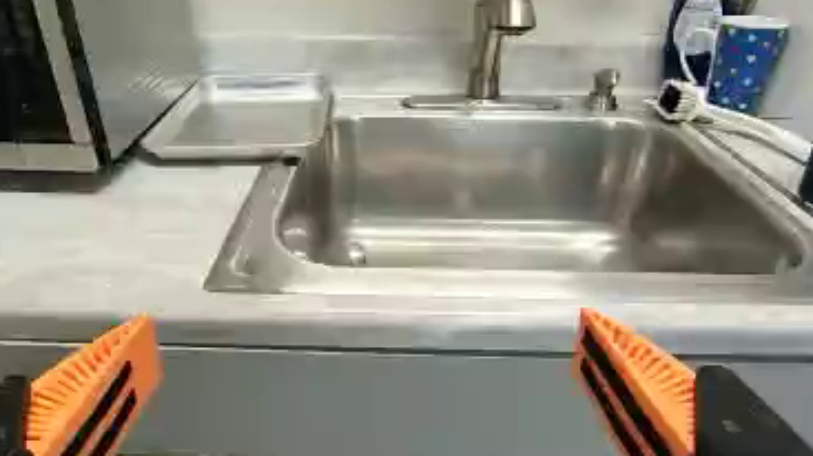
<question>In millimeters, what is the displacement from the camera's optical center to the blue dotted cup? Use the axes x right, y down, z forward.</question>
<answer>549, -231, 739</answer>
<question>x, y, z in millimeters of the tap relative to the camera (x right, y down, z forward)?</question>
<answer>169, -246, 639</answer>
